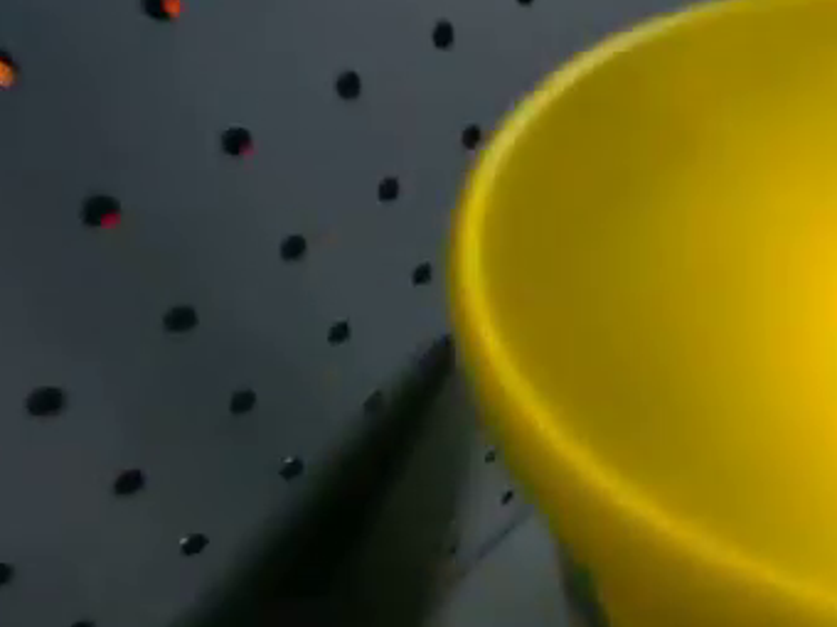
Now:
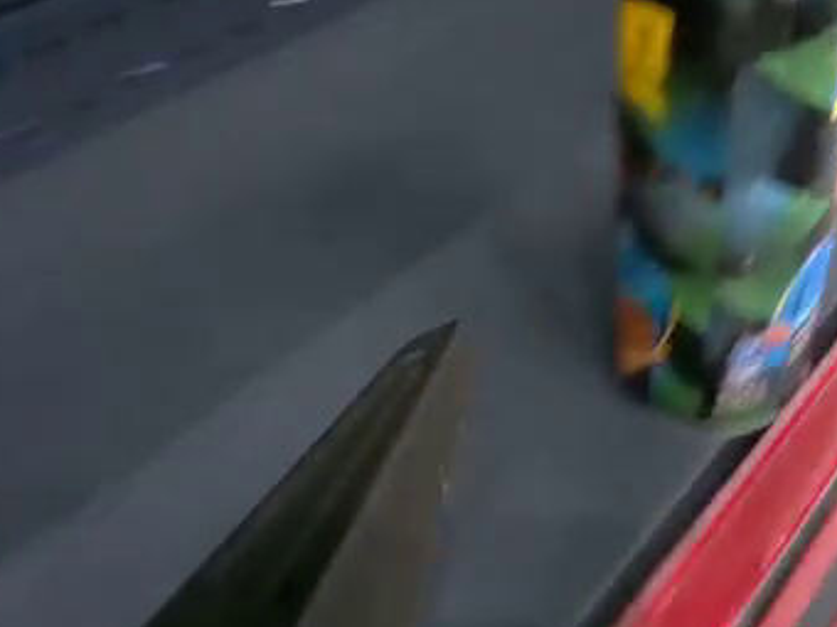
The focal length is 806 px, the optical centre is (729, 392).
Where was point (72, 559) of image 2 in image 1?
out of view
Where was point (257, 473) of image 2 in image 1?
out of view
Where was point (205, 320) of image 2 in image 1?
out of view
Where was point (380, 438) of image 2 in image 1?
on the gripper
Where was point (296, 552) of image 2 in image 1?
on the gripper
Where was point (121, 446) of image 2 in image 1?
out of view
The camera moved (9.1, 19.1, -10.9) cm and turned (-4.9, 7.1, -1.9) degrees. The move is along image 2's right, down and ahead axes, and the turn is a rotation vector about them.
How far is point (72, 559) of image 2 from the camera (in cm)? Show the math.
In image 1: out of view, so can't triangulate
Estimated depth ≈ 22.6 cm
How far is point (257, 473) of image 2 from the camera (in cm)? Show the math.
In image 1: out of view, so can't triangulate
Estimated depth ≈ 24.6 cm
